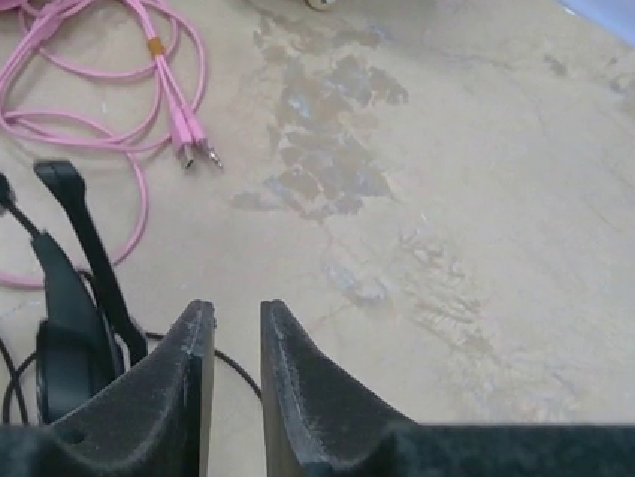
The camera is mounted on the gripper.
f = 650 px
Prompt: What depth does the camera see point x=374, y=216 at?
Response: 18.2in from the camera.

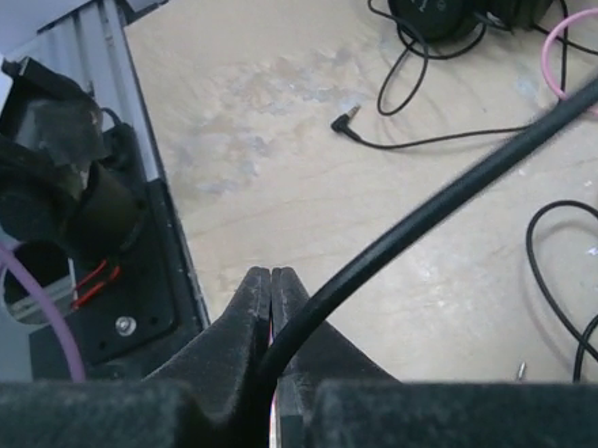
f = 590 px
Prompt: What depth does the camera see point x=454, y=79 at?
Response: 16.5in from the camera.

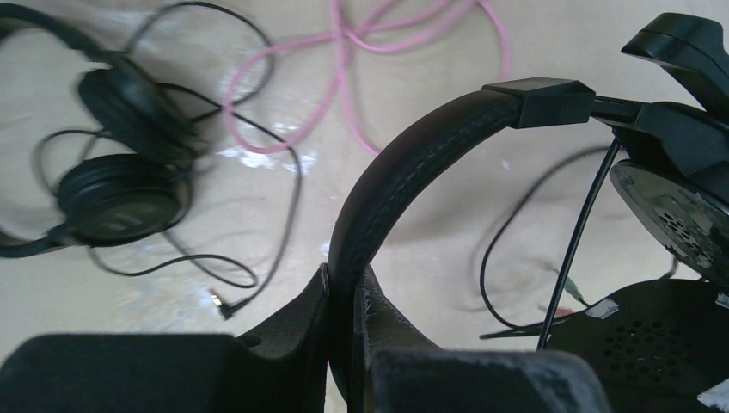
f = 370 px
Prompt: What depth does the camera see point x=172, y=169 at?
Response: 9.8in from the camera.

